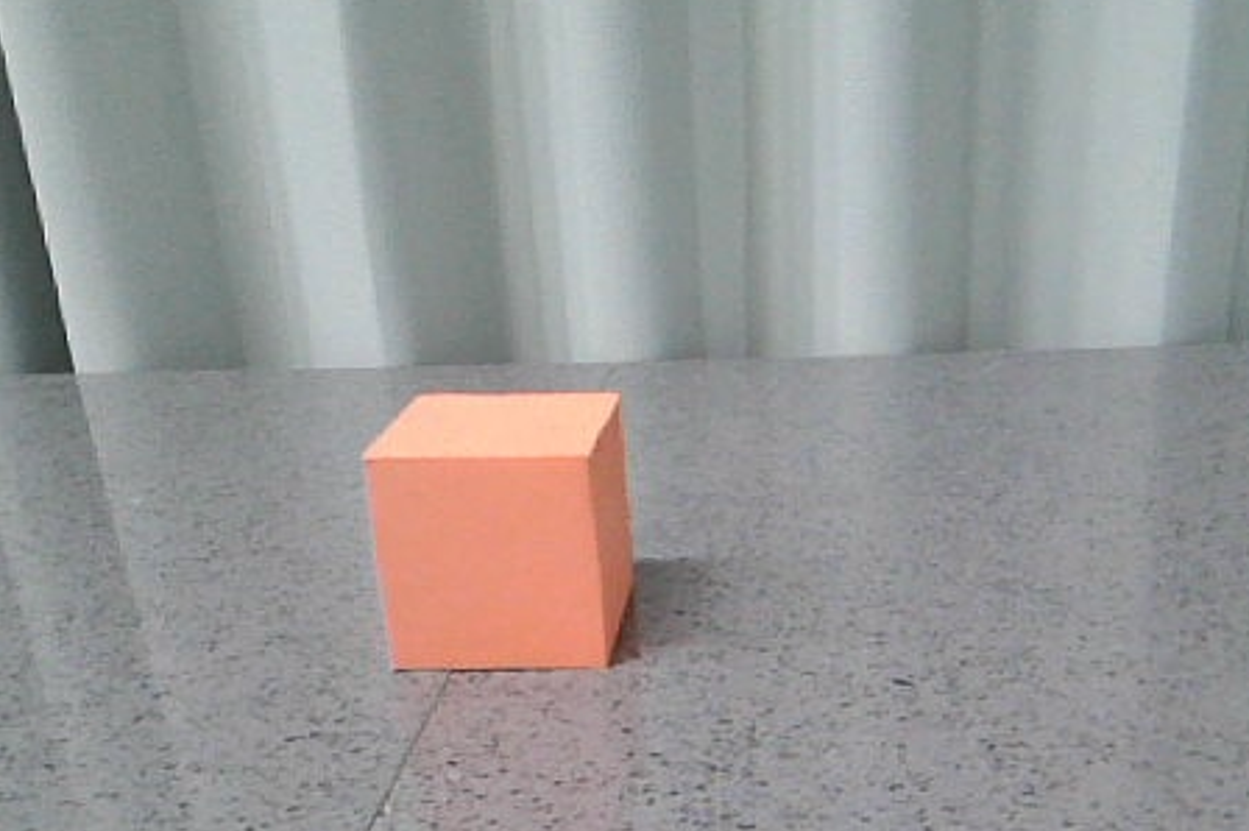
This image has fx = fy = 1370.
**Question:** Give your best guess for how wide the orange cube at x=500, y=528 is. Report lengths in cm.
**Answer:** That'd be about 7.4 centimeters.

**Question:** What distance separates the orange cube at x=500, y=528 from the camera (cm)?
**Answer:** I'd say 36.5 centimeters.

